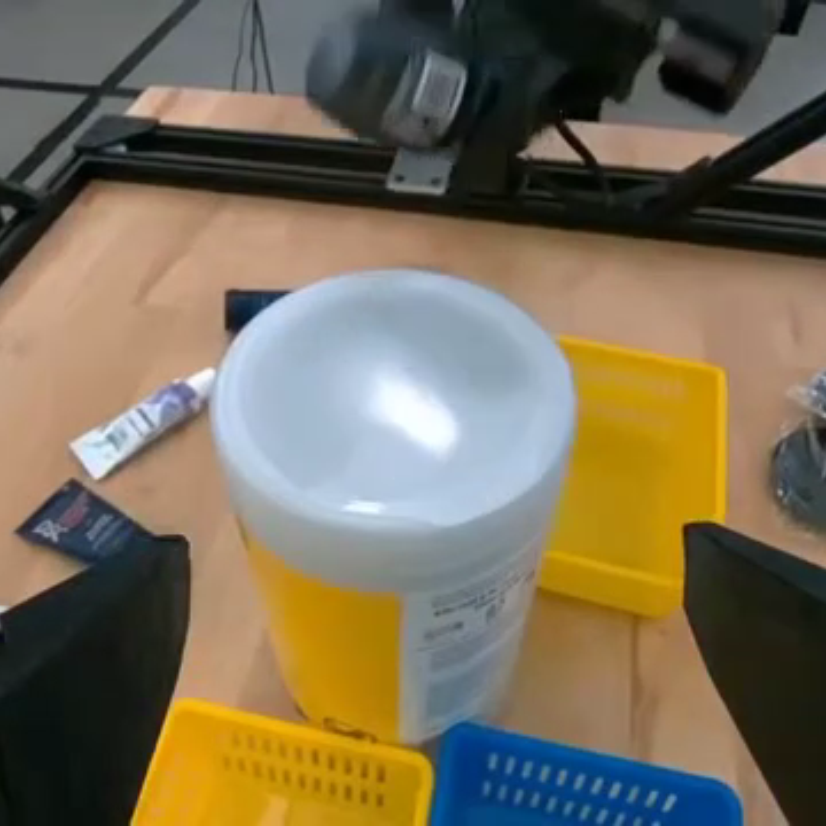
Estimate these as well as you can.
- With col = 1 - int(2 * x / width), which index would the small white tube at pixel x=115, y=439 get, column 0 or column 1?
1: column 1 2: column 0
- 1
- If this photo were printed as a transparency, would the small white tube at pixel x=115, y=439 appear on the left or right when viewed face-up?
1: right 2: left
- 2
